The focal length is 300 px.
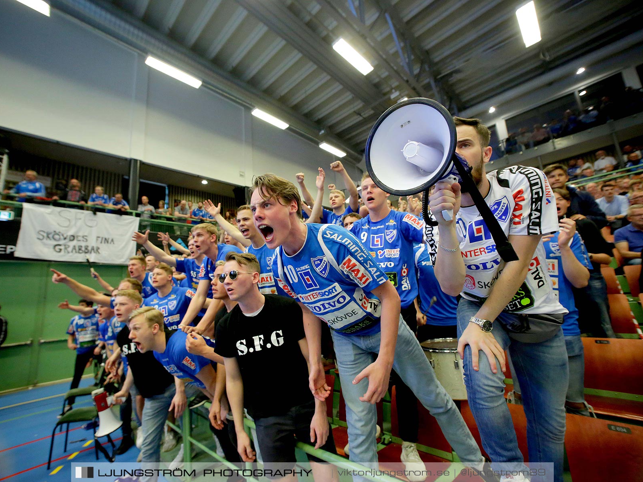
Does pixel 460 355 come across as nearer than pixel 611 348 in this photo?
Yes

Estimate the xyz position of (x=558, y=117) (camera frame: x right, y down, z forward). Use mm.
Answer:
(8949, -4676, 11461)

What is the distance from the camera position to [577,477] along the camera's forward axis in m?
1.58

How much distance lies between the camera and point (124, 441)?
3813 millimetres

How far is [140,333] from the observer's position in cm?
260

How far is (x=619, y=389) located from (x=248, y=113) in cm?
1289

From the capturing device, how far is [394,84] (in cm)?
1078

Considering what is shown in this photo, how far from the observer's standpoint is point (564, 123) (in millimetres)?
10625

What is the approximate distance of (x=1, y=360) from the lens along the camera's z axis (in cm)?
633

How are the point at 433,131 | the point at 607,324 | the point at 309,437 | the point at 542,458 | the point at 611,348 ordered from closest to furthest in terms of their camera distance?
the point at 433,131, the point at 542,458, the point at 309,437, the point at 611,348, the point at 607,324

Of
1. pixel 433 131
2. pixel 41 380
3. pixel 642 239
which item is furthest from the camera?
pixel 41 380

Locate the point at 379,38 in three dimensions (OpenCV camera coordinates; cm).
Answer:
(178, -620, 911)

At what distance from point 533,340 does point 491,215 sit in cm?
60

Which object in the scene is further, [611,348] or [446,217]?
[611,348]

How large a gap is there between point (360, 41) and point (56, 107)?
8299 millimetres

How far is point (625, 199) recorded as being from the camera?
17.9ft

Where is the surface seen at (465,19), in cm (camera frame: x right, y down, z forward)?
(403, -620, 839)

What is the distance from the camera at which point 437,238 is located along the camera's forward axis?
4.73 ft

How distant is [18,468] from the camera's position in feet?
11.2

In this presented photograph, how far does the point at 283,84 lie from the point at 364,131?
4447 mm

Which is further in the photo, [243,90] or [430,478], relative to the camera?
[243,90]

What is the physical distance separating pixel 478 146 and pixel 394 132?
1.23ft

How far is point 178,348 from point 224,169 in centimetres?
969
